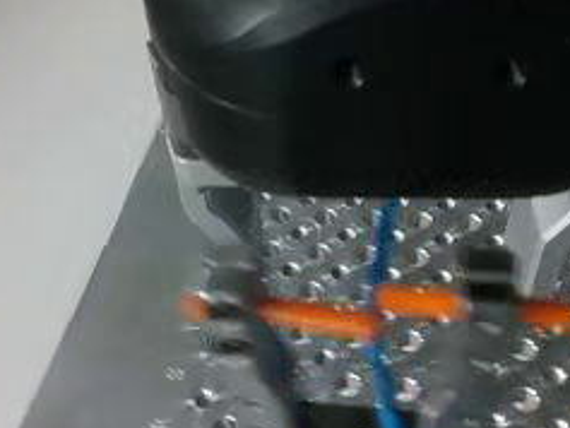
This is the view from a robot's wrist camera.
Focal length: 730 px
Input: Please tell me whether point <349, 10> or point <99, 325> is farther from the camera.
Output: point <99, 325>
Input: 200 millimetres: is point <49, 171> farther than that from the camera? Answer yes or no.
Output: Yes
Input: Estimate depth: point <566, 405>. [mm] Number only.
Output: 233
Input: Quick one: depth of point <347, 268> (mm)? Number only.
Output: 290
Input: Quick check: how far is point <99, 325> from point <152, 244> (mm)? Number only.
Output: 42
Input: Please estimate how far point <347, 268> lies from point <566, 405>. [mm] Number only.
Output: 98
